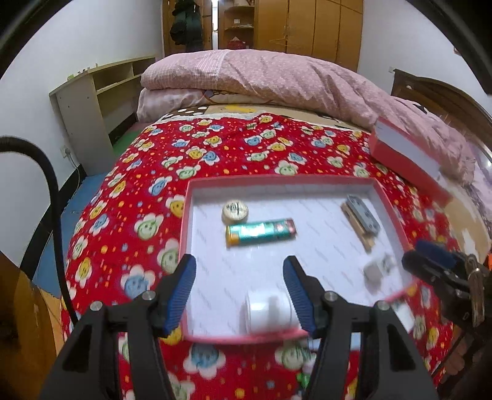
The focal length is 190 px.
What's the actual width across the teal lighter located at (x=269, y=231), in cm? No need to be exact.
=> about 2 cm
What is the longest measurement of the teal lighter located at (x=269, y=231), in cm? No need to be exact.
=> about 8 cm
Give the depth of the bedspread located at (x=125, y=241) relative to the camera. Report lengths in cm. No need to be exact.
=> about 20 cm
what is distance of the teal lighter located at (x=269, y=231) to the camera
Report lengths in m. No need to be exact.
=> about 0.20 m
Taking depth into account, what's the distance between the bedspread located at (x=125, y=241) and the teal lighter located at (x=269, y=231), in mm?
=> about 172 mm
